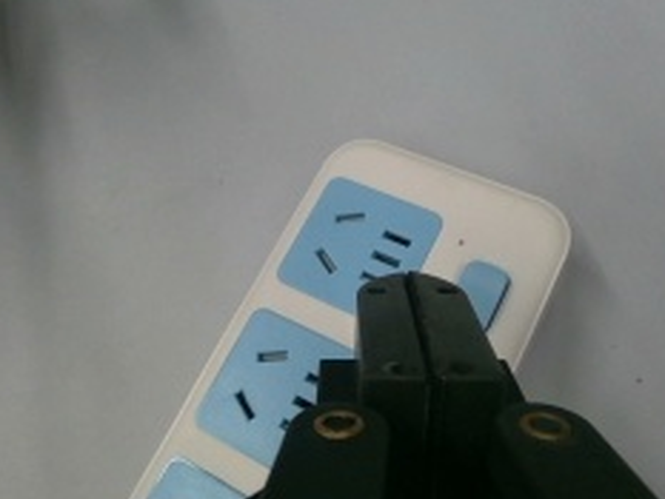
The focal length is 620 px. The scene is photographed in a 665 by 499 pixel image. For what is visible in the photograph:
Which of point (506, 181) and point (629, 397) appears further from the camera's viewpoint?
point (506, 181)

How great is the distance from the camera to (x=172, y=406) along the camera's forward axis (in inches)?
7.35

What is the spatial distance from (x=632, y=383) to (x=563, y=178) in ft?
0.214

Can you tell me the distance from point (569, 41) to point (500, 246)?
97 mm

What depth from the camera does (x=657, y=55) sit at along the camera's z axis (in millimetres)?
203

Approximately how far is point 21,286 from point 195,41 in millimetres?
113

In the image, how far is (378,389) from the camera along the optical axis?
0.234 ft

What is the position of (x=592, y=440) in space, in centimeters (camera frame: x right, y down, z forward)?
(2.8, 2.0, 6.4)

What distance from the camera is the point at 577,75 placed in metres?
0.206

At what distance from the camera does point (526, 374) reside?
170mm

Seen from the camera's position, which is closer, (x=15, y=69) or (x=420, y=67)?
(x=420, y=67)

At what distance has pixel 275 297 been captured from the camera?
0.162m

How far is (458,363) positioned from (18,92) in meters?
0.241

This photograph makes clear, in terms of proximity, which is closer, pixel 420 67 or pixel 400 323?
pixel 400 323

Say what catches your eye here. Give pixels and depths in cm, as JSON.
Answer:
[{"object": "blue switch", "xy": [486, 283], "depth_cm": 15.2}, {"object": "strip", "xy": [515, 229], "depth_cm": 15.7}]

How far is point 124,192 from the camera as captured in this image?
222mm

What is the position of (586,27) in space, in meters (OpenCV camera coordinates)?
(0.087, -0.076, 0.213)

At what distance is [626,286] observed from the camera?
175 mm
